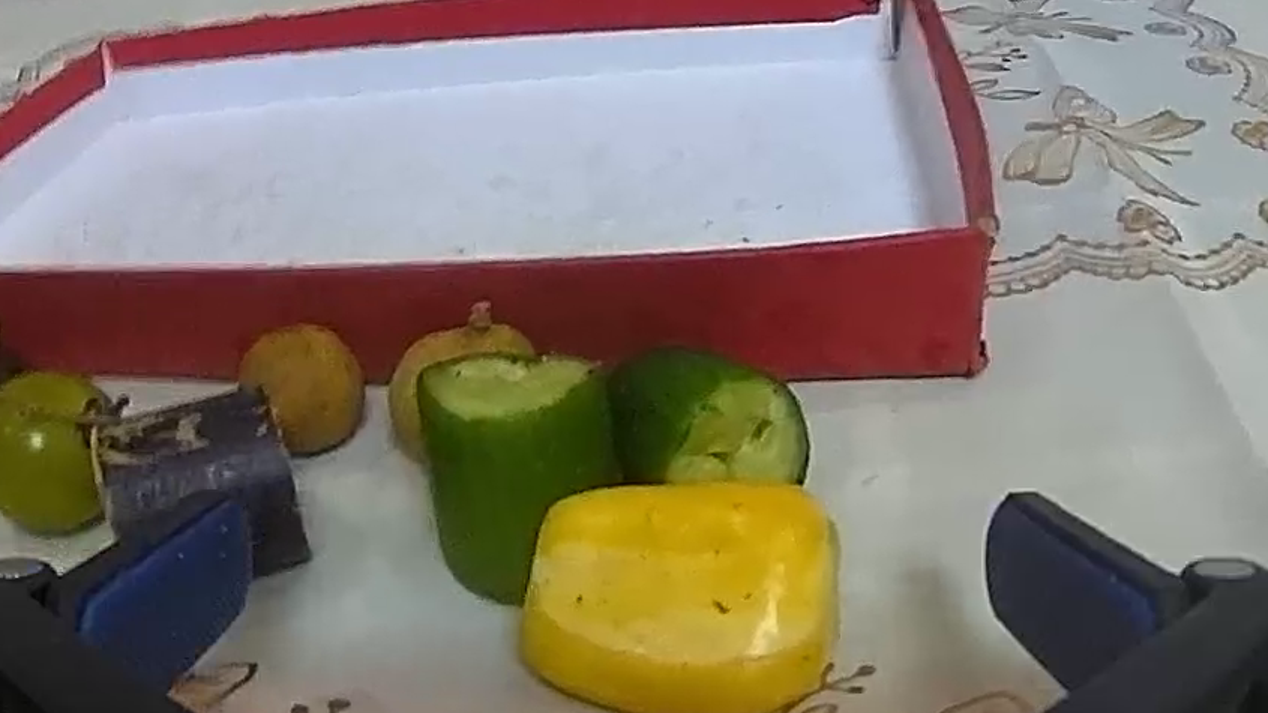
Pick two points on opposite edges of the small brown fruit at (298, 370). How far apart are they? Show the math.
Actual span ≈ 2.7 cm
Edge pixels: (272, 332), (346, 438)
Apparent span = √((346 - 272)² + (438 - 332)²) = 129 px
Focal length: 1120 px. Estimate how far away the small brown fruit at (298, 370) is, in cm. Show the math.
Depth = focal length × actual span / apparent span = 1120 × 2.7 / 129 = 23.4 cm
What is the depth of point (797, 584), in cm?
15.5
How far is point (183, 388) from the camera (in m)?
0.256
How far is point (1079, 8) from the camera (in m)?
0.435
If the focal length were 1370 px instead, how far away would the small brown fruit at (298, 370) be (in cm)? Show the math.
Depth = focal length × actual span / apparent span = 1370 × 2.7 / 129 = 28.7 cm
